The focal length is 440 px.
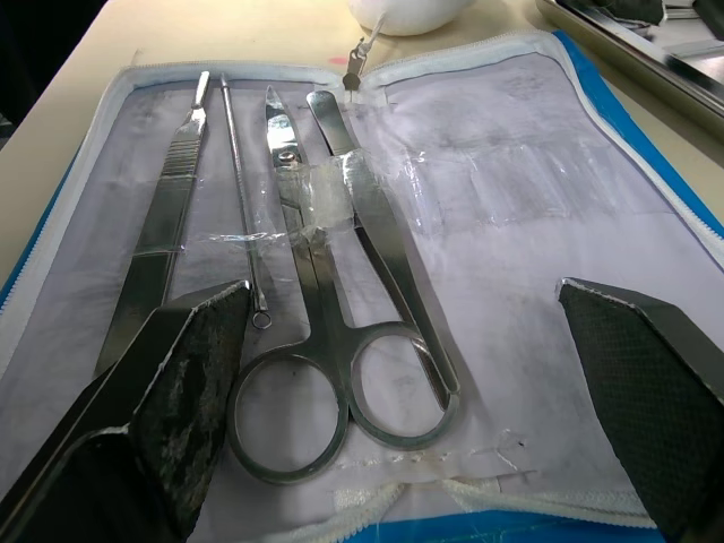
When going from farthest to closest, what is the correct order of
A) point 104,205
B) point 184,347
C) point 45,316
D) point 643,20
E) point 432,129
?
point 643,20
point 432,129
point 104,205
point 45,316
point 184,347

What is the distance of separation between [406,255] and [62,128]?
13.1 cm

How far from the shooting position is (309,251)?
4.37 inches

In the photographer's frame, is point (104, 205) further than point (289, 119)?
No

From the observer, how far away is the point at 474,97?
15.6 cm

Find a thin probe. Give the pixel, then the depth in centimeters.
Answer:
(242, 203), 12.3 centimeters

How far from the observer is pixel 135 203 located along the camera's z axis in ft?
0.393

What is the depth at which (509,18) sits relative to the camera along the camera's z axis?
20.8 cm

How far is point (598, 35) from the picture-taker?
0.585 ft

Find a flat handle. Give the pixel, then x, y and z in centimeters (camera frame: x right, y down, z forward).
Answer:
[169, 215], at (-5.0, -1.3, 11.6)

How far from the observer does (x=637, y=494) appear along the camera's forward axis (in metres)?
0.074

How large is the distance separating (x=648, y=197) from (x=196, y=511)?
0.131m

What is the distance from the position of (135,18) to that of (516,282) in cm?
22.8

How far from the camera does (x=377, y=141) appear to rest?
14.1 cm

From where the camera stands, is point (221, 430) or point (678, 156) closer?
point (221, 430)

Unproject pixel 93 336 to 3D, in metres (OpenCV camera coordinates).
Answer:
(-0.058, 0.015, 0.096)

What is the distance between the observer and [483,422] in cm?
8.6

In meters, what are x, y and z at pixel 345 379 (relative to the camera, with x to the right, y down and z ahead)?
(-0.003, 0.023, 0.092)
